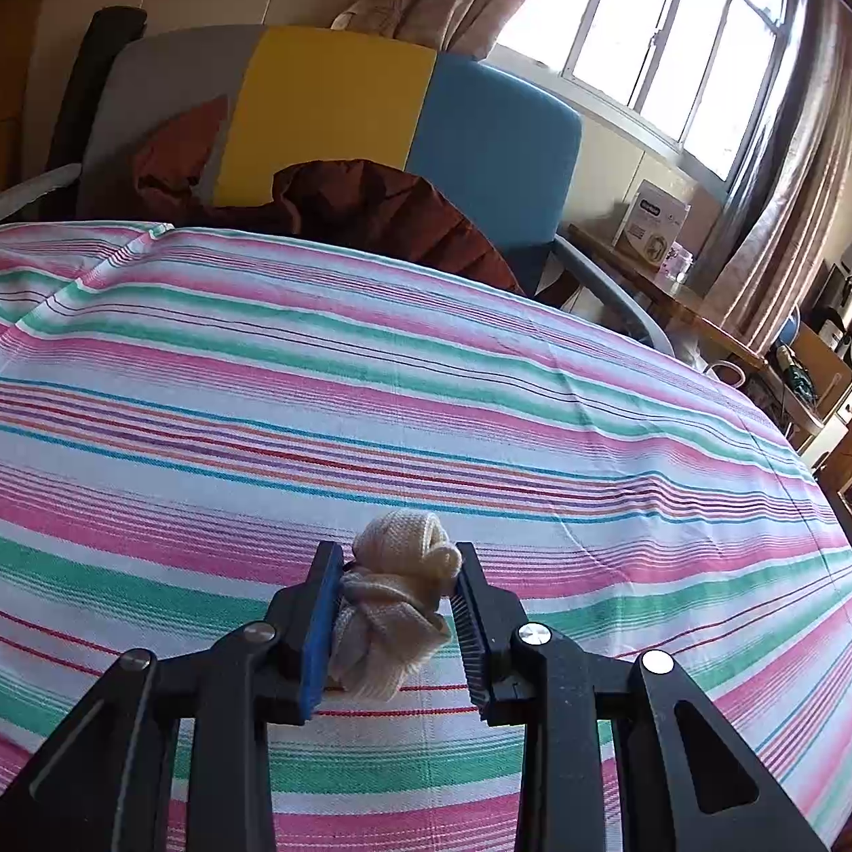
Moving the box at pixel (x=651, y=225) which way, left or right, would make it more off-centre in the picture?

right

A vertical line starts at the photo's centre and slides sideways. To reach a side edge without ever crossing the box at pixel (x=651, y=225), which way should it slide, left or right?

left

